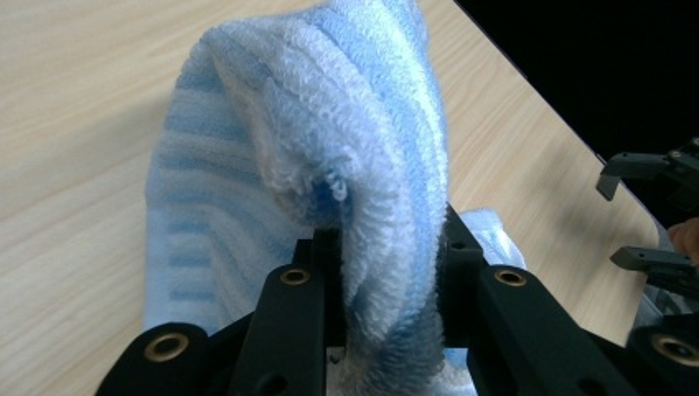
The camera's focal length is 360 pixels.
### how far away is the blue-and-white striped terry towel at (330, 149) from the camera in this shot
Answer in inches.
2.9

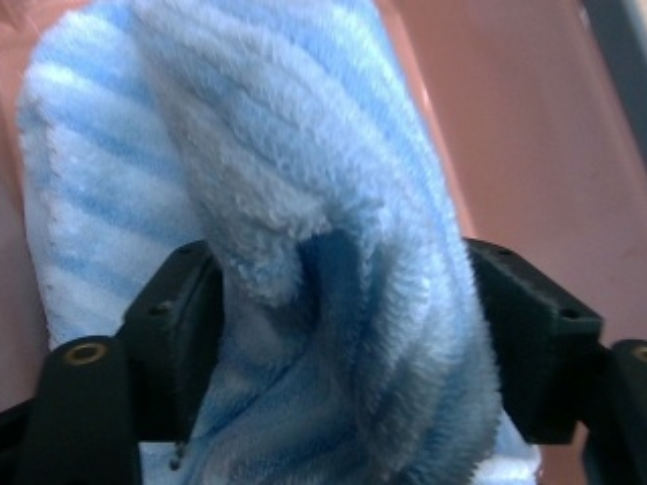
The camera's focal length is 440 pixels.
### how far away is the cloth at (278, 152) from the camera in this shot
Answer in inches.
3.0

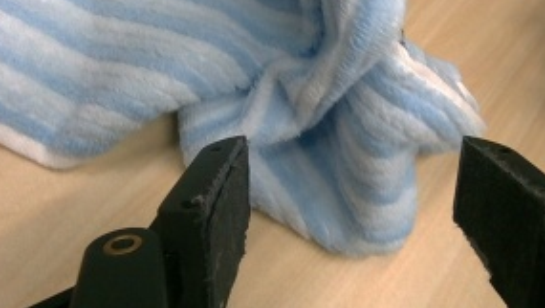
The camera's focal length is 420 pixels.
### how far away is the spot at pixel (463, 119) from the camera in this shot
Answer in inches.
5.6

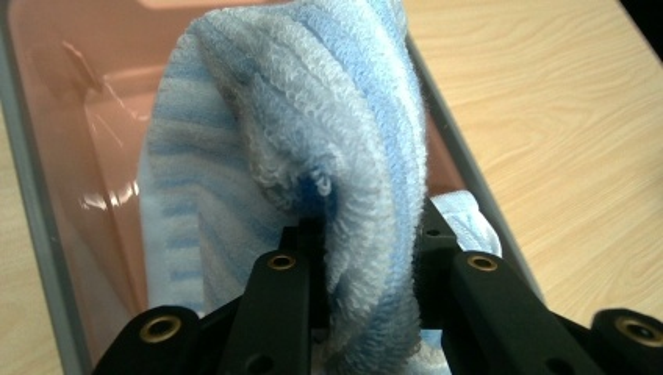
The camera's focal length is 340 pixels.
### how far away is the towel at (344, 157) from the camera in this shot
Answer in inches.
2.9

